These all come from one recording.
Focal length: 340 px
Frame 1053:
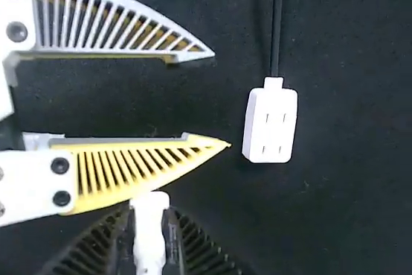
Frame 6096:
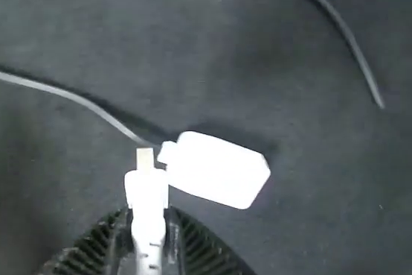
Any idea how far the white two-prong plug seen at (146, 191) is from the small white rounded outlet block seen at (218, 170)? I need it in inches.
2.8 in
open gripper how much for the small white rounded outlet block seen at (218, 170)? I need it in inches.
1.3 in
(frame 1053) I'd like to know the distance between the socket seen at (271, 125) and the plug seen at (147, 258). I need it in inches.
5.8 in
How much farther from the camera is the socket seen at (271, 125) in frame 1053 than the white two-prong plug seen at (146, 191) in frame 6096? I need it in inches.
4.5 in
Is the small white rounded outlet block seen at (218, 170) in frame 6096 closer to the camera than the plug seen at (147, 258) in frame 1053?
no
